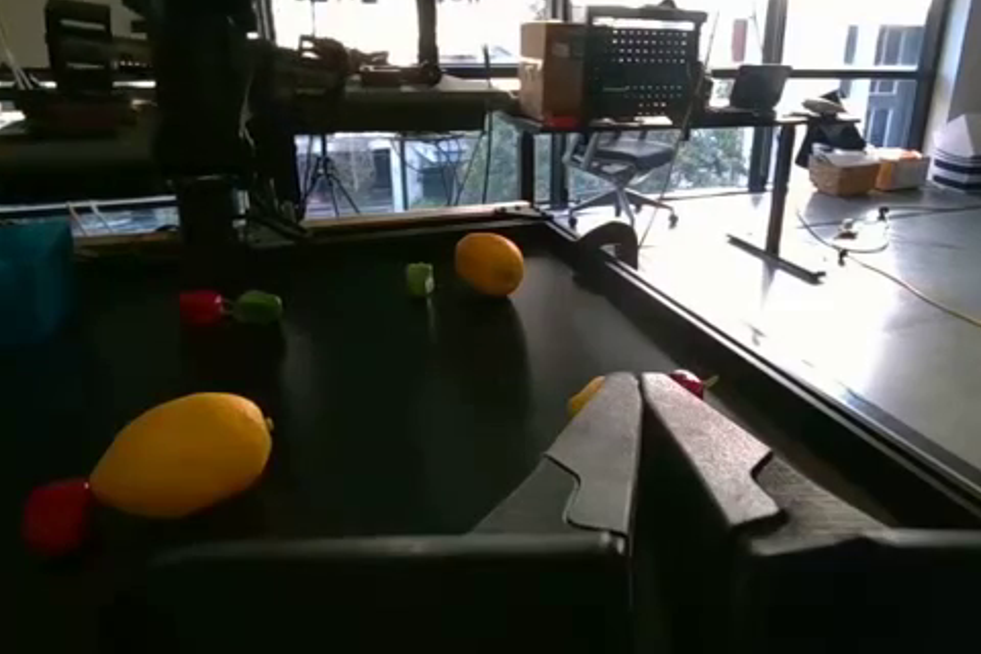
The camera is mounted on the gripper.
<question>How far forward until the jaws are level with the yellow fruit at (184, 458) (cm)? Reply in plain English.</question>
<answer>The forward offset of the yellow fruit at (184, 458) from the gripper's fingertips along the tool axis is 16.9 cm.</answer>
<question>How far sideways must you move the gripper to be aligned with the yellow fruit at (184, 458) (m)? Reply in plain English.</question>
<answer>Compared with the fingertips, the yellow fruit at (184, 458) sits off to the side by 0.202 m left.</answer>
